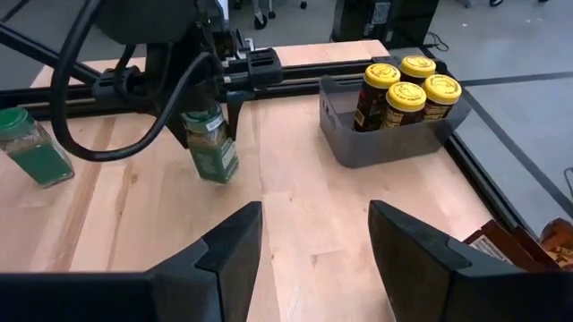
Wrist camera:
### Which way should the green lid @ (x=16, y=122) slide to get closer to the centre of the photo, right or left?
right

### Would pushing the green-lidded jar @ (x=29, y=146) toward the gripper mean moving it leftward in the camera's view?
no

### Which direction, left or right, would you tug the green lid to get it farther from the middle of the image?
left

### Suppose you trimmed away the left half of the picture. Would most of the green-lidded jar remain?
no

